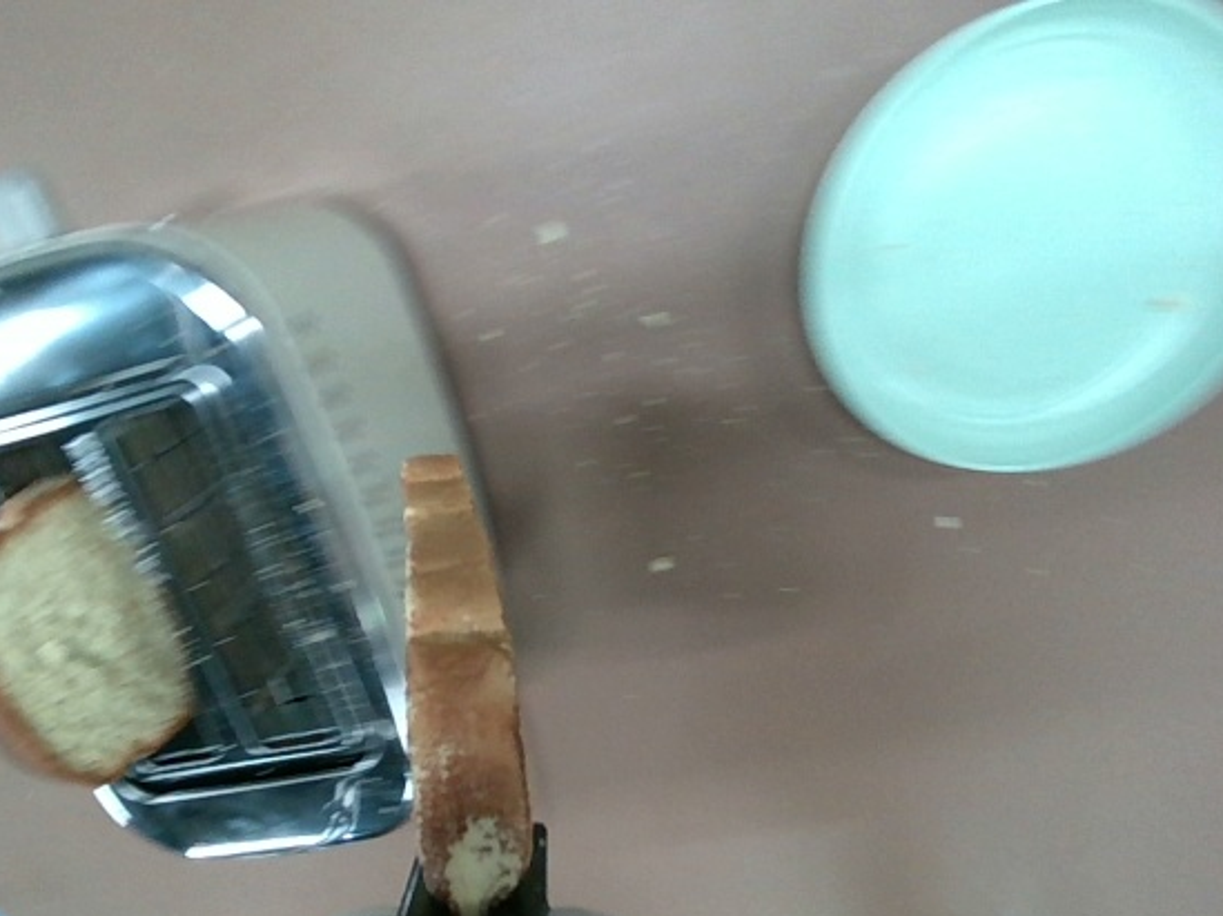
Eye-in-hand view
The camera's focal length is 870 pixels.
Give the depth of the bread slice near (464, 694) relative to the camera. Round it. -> 0.12 metres
